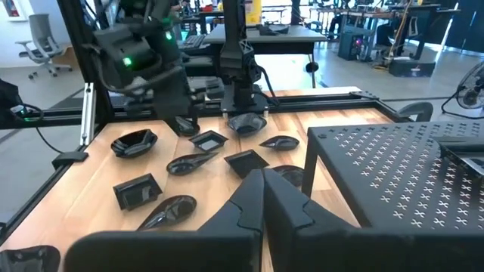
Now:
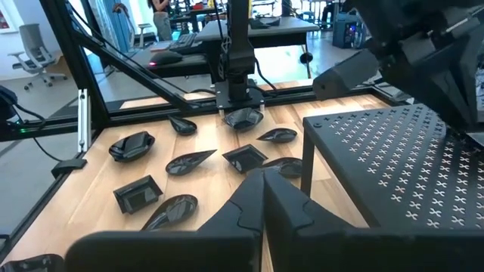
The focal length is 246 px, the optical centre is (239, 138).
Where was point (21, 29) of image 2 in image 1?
[31, 18]
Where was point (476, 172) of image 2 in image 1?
[478, 194]
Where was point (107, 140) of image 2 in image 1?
[109, 135]
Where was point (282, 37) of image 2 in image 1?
[289, 45]
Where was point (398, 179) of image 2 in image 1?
[400, 196]
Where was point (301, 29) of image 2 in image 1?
[308, 39]
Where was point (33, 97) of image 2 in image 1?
[37, 86]
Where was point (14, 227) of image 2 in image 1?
[12, 216]
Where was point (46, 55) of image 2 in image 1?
[53, 46]
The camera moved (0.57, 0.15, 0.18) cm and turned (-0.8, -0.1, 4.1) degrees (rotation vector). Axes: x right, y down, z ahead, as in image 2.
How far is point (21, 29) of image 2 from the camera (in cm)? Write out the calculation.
In image 1: (31, 18)
Lens distortion: small
Without the rotation = (31, 18) rotated by (0.8, 0.1, -4.1) degrees = (22, 29)
Shift in x = 22 - 21 = 1 px, too small to triangulate
Depth by eye: about 370.3 cm
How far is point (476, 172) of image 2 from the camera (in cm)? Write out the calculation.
In image 1: (478, 194)
Lens distortion: small
Without the rotation = (478, 194) rotated by (0.8, 0.1, -4.1) degrees = (481, 173)
Shift in x = 481 - 476 = 5 px, too small to triangulate
Depth by eye: about 18.8 cm
